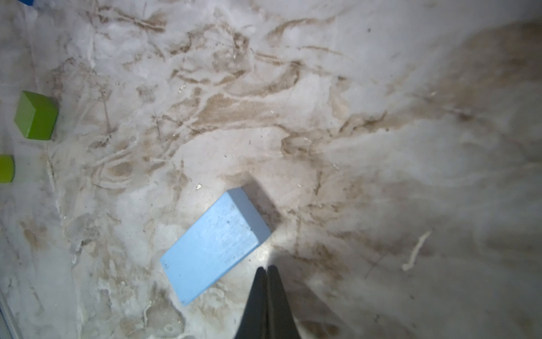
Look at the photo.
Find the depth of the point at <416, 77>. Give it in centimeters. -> 7.6
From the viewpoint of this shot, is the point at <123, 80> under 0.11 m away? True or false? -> False.
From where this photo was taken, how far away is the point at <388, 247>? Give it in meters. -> 0.080
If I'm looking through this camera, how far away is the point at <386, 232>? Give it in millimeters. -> 80
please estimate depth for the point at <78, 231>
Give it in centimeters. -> 16.5
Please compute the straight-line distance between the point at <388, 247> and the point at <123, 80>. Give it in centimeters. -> 19.2
